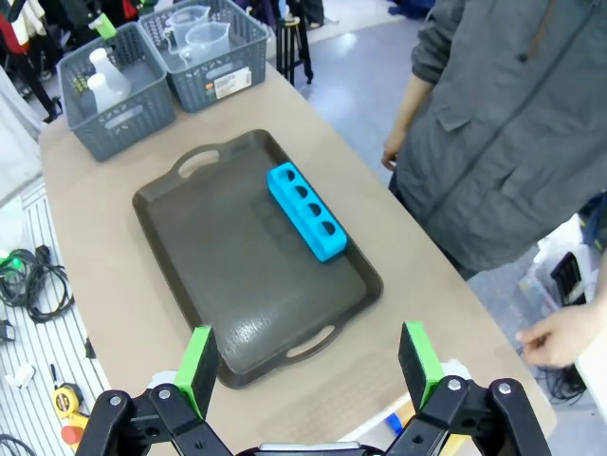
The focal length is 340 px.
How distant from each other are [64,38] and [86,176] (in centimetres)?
255.8

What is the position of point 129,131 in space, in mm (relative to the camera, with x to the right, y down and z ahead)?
(-355, -209, 619)

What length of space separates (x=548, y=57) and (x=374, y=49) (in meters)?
2.19

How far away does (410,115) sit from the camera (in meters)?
0.69

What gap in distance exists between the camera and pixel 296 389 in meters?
0.48

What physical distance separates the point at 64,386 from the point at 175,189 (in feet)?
1.57

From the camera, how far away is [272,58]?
6.793 ft

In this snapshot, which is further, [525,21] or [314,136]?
[314,136]

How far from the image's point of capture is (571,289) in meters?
1.22

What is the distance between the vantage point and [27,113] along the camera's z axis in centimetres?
156.9

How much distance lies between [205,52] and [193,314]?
1.773 feet

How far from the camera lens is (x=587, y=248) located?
4.398 ft

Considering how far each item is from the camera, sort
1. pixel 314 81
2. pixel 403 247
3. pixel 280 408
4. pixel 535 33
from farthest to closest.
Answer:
pixel 314 81, pixel 403 247, pixel 280 408, pixel 535 33

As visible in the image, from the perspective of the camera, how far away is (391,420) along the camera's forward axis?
45.2 centimetres

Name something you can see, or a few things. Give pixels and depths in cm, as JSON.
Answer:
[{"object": "small blue tube rack", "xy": [305, 210], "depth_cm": 54.2}]

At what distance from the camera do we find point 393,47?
7.322ft

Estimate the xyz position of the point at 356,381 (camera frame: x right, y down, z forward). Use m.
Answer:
(0.078, 0.220, 0.482)

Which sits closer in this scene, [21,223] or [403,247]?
[403,247]
